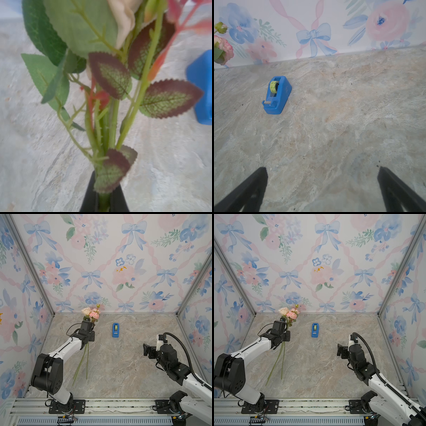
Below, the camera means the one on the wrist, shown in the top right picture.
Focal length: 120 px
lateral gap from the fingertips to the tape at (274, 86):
left 15.8 cm
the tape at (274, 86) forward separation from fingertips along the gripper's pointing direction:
28.9 cm
